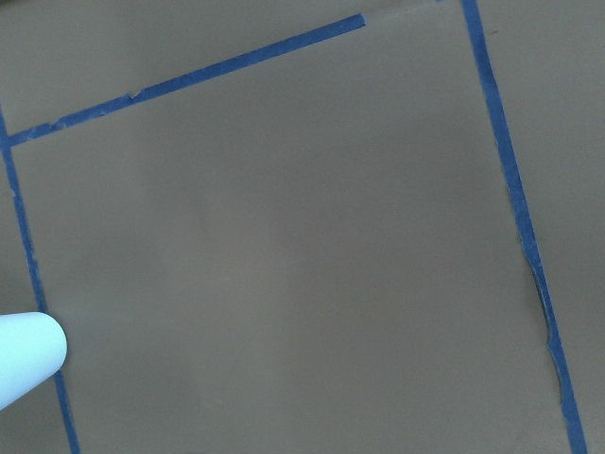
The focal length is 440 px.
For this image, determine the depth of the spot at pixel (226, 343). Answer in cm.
About 34.7 cm
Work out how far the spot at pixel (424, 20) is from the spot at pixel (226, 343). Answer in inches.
About 11.2 in
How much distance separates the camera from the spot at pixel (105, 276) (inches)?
About 14.4 in
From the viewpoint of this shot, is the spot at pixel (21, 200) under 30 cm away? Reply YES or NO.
NO
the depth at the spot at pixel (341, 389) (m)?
About 0.330 m
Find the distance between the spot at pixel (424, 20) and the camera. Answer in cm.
About 31.0 cm
